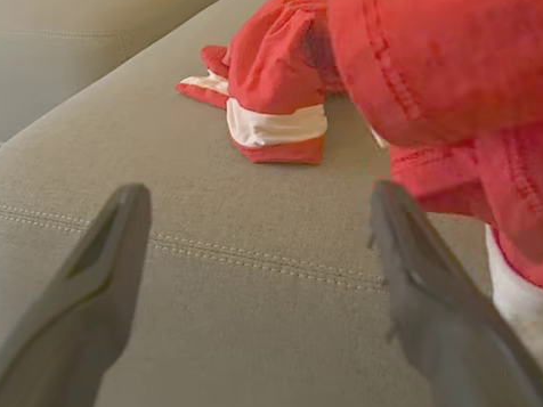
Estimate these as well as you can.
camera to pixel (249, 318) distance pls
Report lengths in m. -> That's 0.423 metres.
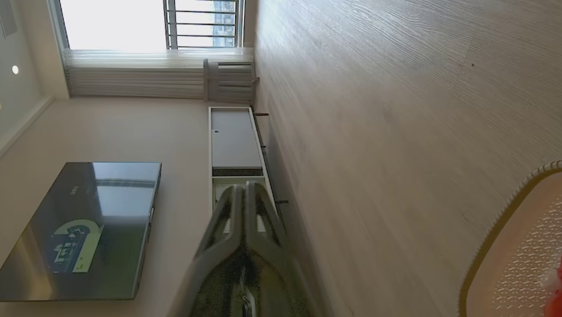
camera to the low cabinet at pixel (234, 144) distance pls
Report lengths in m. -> That's 2.363 metres.
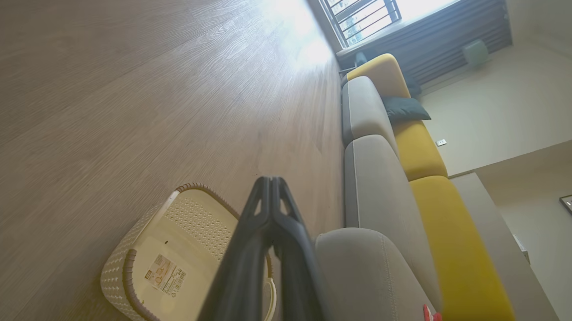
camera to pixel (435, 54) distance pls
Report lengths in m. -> That's 3.432 metres.
